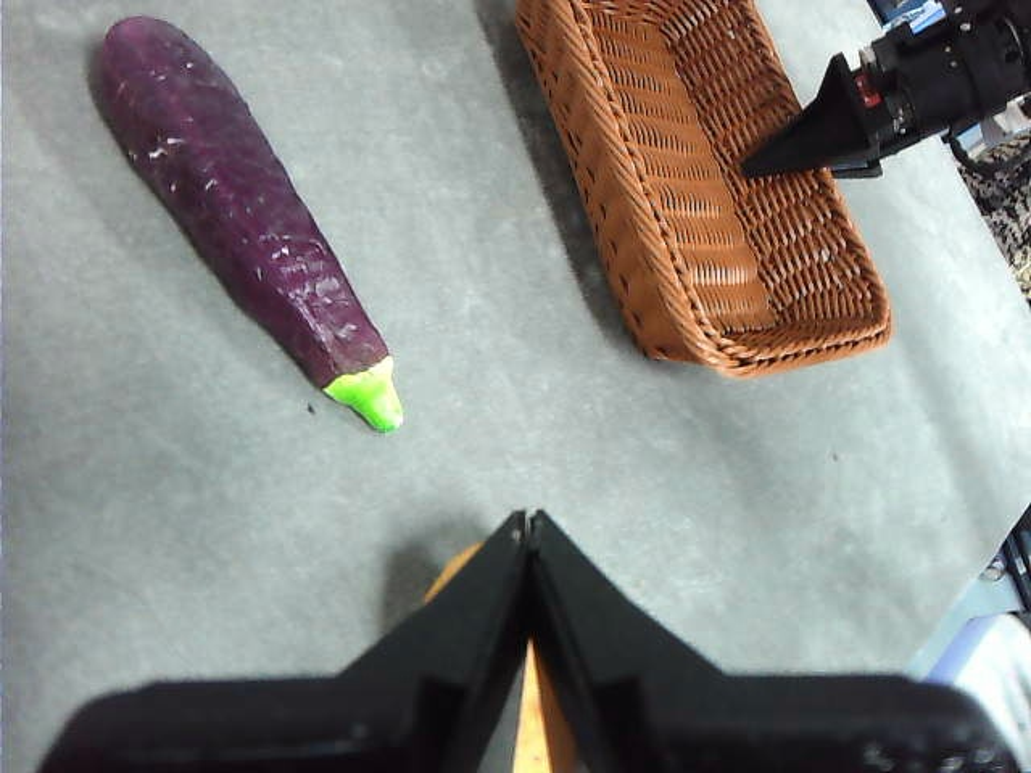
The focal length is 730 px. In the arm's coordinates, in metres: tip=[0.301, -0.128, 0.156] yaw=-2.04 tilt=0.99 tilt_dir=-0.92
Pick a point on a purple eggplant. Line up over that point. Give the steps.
Purple eggplant: pixel (244, 208)
Where the gripper would land: (287, 648)
Offset right in the picture ≈ -0.047 m
Offset up in the picture ≈ 0.134 m
Picture right, in the arm's axes = (cos(yaw), sin(yaw)) = (cos(-2.04), sin(-2.04)) = (-0.452, -0.892)
Picture up, in the arm's axes = (-sin(yaw), cos(yaw)) = (0.892, -0.452)
Move = offset right * picture right + offset up * picture up = -0.047 * (-0.452, -0.892) + 0.134 * (0.892, -0.452) = (0.141, -0.019) m
Target = tip + move = (0.301, -0.128) + (0.141, -0.019) = (0.442, -0.147) m
Distance to move = sqrt(0.141^2 + (-0.019)^2) = 0.142 m
Lined up before moving (within 0.02 m)? 0.142 >= 0.02, so no
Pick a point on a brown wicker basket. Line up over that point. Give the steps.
Brown wicker basket: pixel (709, 192)
Where the gripper would land: (287, 648)
Offset right in the picture ≈ 0.230 m
Offset up in the picture ≈ 0.304 m
Picture right, in the arm's axes = (cos(yaw), sin(yaw)) = (cos(-2.04), sin(-2.04)) = (-0.452, -0.892)
Picture up, in the arm's axes = (-sin(yaw), cos(yaw)) = (0.892, -0.452)
Move = offset right * picture right + offset up * picture up = 0.230 * (-0.452, -0.892) + 0.304 * (0.892, -0.452) = (0.167, -0.343) m
Target = tip + move = (0.301, -0.128) + (0.167, -0.343) = (0.468, -0.471) m
Distance to move = sqrt(0.167^2 + (-0.343)^2) = 0.381 m
Lined up before moving (within 0.02 m)? 0.381 >= 0.02, so no
